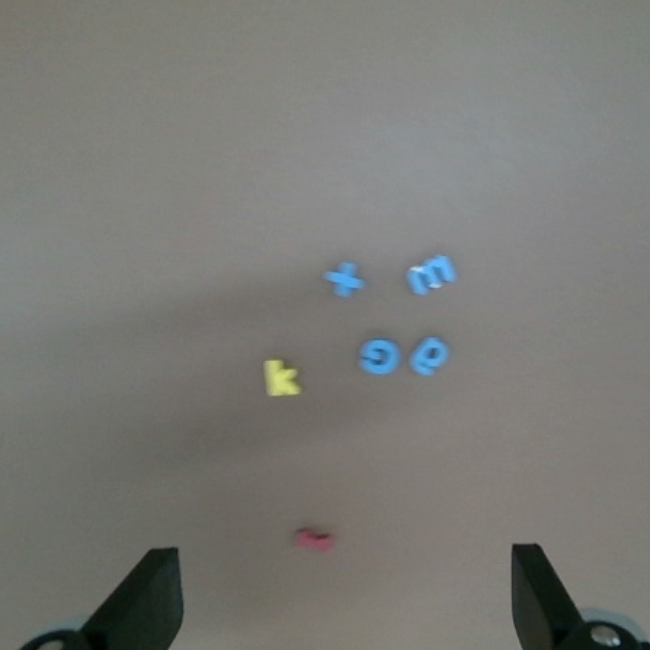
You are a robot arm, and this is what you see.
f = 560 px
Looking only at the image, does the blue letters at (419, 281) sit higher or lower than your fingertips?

Higher.

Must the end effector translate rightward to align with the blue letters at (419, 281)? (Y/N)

Y.

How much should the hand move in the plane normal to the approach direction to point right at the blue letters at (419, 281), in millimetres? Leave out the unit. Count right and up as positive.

(46, 82)

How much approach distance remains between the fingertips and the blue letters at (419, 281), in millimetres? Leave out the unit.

342

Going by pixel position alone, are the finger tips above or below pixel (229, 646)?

Above.

